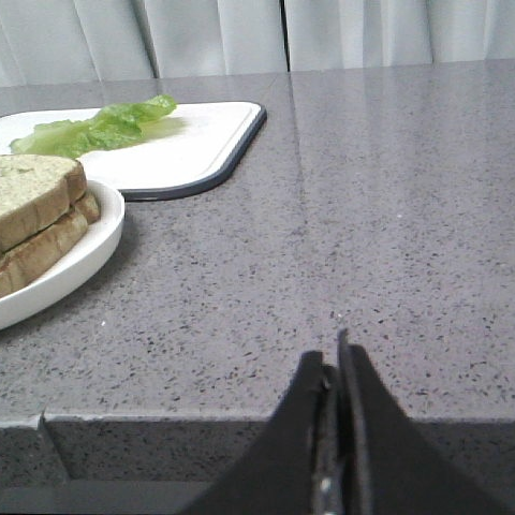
How far forward is the bread @ (41, 208), measured from the fingertips along where the gripper points?
1: 5 inches
2: 3 inches
3: 7 inches
Answer: 3
how far ahead along the gripper direction is the lettuce
1: 15 inches
2: 8 inches
Answer: 1
Operator question: how far should I jog the arm left/right and up/down to center on the lettuce?
1: 8 inches to the left, then 0 inches up
2: 8 inches to the right, then 0 inches up
Answer: 1
Tell me the sideways distance I'd have to cover to line up with the bread @ (41, 208).
1: 6 inches to the left
2: 6 inches to the right
Answer: 1
